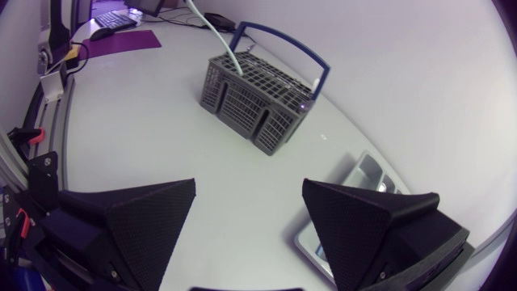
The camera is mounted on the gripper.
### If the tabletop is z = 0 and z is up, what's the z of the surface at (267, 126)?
6.2 centimetres

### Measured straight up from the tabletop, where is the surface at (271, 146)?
2.6 centimetres

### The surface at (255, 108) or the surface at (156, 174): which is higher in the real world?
the surface at (255, 108)

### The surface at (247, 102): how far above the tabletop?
8.2 centimetres

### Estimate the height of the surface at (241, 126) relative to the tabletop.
2.3 centimetres

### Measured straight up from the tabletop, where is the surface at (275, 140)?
4.5 centimetres

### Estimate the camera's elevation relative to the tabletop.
27.1 centimetres

